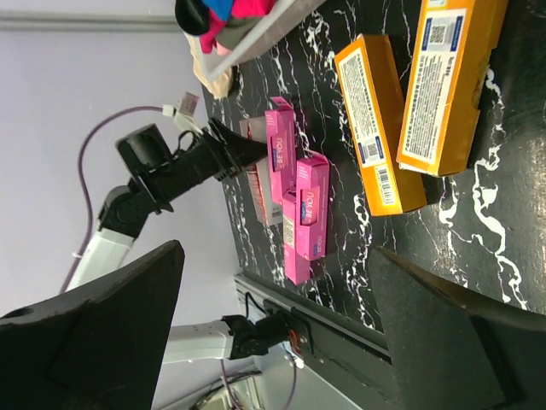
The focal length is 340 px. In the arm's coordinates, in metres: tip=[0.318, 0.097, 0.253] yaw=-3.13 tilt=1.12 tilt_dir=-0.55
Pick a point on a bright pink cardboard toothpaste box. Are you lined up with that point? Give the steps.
Bright pink cardboard toothpaste box: pixel (296, 266)
Where the gripper would land if it went straight down: (539, 175)
Gap right in the picture ≈ -0.311 m
Gap up in the picture ≈ -0.235 m
Picture right, in the arm's axes = (cos(yaw), sin(yaw)) = (cos(-3.13), sin(-3.13)) = (-1.000, -0.012)
Picture up, in the arm's axes = (-sin(yaw), cos(yaw)) = (0.012, -1.000)
Move = gap right * picture right + gap up * picture up = -0.311 * (-1.000, -0.012) + (-0.235) * (0.012, -1.000) = (0.308, 0.239) m
Target = tip + move = (0.318, 0.097) + (0.308, 0.239) = (0.626, 0.336) m
Distance to move = sqrt(0.308^2 + 0.239^2) = 0.390 m
Lined up (within 0.02 m)? 0.390 >= 0.02, so no
